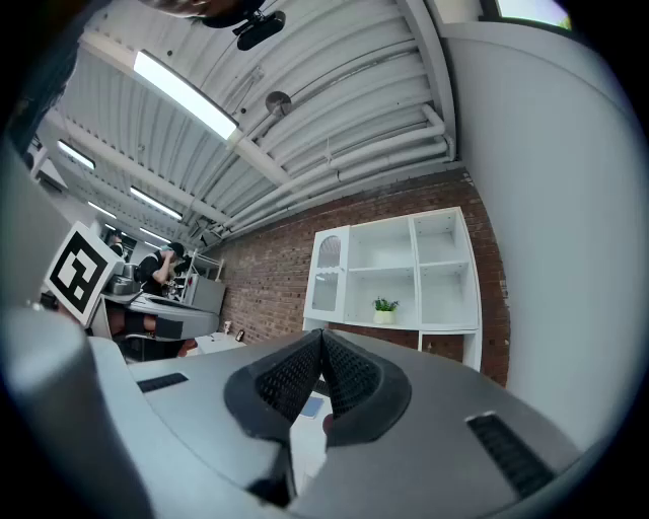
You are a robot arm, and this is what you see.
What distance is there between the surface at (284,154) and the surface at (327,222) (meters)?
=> Around 1.004 meters
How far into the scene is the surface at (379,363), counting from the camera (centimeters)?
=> Around 6.7 centimeters
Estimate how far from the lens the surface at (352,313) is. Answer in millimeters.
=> Around 948 millimeters
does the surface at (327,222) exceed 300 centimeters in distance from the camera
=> No
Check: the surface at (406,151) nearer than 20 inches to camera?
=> No
